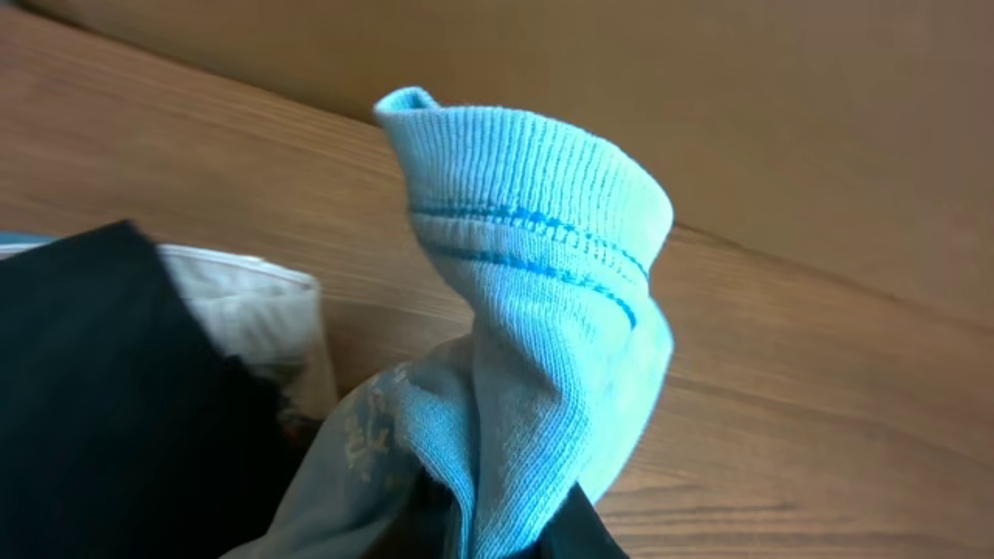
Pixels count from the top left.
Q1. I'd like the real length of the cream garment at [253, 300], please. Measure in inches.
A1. 4.6 in

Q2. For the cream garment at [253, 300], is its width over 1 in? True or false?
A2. True

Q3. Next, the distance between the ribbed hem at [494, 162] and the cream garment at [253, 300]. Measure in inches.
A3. 10.4 in

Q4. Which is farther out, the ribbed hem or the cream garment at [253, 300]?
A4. The cream garment

